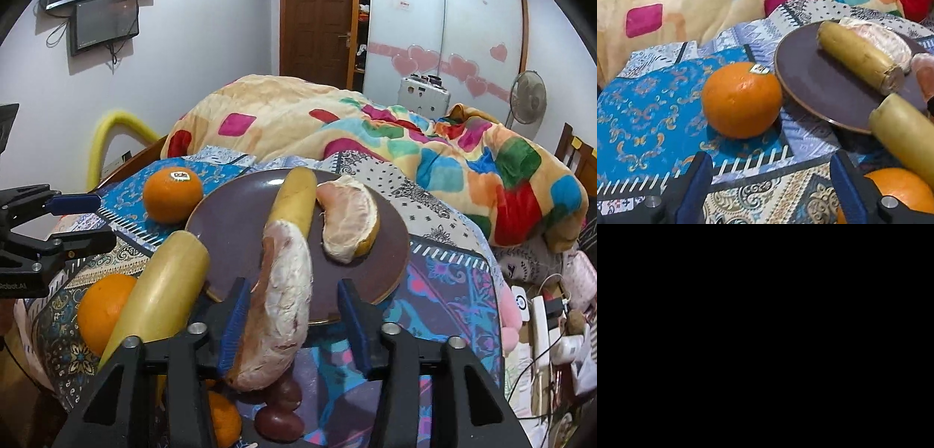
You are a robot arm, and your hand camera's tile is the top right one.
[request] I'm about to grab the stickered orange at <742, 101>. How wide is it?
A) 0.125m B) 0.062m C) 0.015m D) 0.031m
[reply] B) 0.062m
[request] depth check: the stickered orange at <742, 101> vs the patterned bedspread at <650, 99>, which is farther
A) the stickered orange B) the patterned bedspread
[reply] B) the patterned bedspread
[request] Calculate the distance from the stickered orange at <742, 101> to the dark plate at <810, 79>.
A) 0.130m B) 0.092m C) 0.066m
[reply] B) 0.092m
